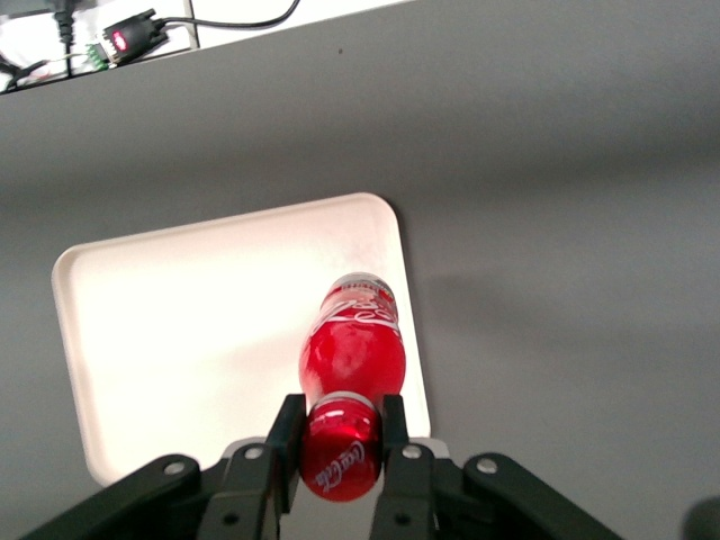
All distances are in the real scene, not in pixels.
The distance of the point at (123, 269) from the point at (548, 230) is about 44 centimetres.
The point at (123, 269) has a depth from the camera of 46 centimetres.
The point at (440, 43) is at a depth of 41 centimetres.
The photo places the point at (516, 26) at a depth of 40 centimetres.
